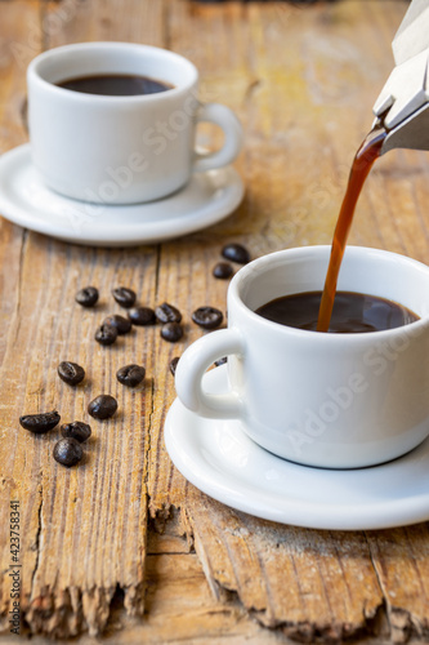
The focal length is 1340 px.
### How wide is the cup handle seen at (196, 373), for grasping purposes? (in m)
0.018 meters

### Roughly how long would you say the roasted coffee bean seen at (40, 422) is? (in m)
0.012 meters

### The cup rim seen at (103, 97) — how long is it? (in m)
0.067 meters

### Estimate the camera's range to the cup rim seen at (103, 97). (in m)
0.508 meters

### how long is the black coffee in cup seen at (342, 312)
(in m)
0.048 meters

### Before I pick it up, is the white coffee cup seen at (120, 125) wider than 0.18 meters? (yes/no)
no

